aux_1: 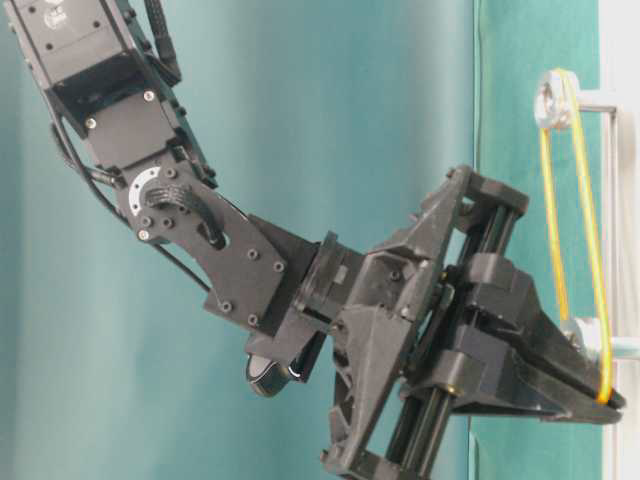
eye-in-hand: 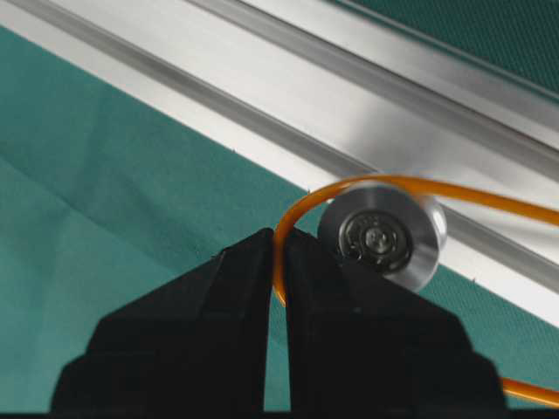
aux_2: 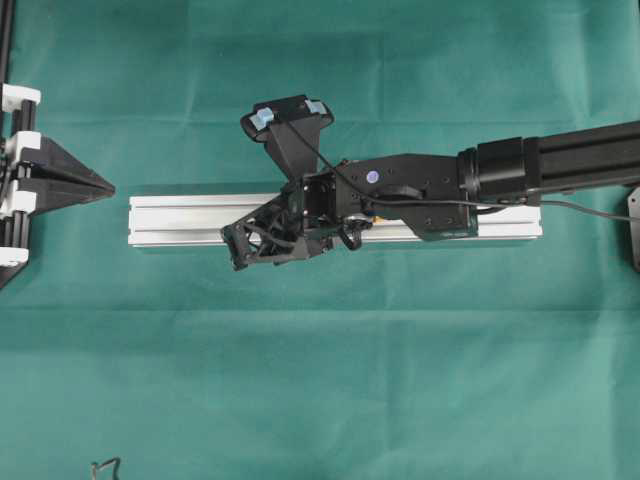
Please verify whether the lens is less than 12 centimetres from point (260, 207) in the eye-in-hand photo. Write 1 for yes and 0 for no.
0
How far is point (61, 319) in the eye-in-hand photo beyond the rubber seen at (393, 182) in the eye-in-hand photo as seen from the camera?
About 17.4 centimetres
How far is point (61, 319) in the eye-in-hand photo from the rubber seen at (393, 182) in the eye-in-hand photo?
About 23.8 centimetres
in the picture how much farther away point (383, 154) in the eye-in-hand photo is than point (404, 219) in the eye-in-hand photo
About 3.7 centimetres
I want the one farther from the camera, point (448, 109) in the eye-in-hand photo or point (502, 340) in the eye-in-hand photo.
Point (502, 340) in the eye-in-hand photo
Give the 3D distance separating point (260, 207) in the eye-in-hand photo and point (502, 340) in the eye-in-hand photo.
About 10.7 centimetres
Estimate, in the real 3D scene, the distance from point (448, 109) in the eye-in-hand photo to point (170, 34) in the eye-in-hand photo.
About 9.4 centimetres
